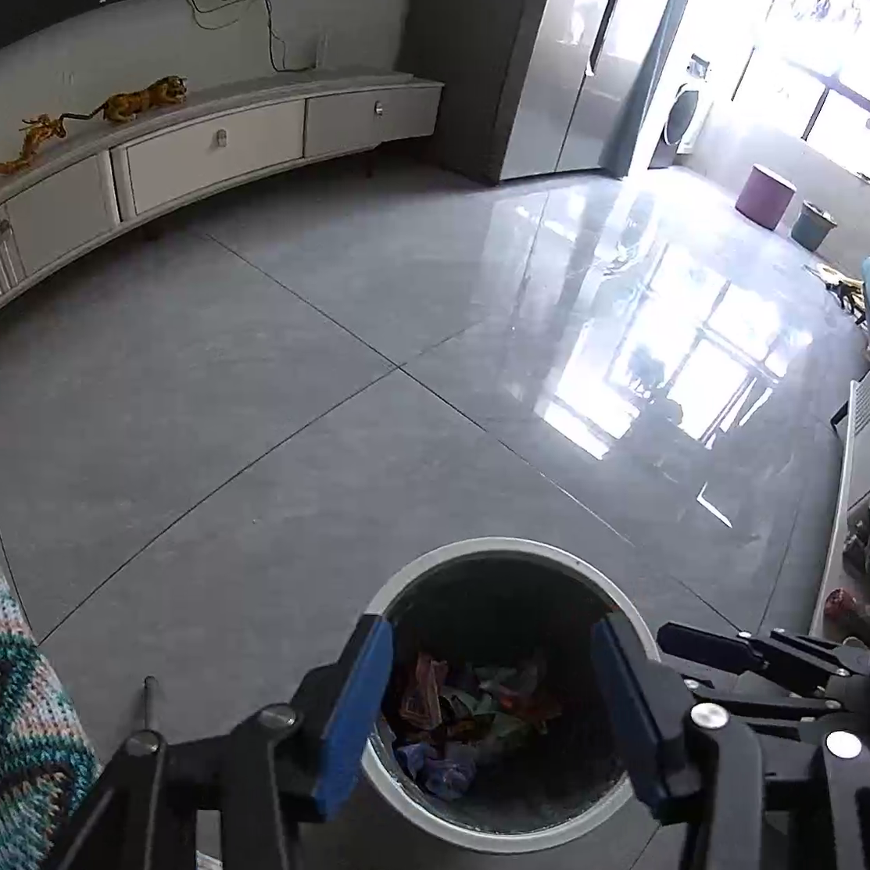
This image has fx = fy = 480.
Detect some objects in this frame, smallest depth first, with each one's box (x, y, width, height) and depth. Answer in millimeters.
- crumpled plastic wrapper: [399, 652, 50, 79], 452 mm
- round trash can: [363, 538, 297, 315], 459 mm
- round trash can: [790, 201, 47, 51], 2243 mm

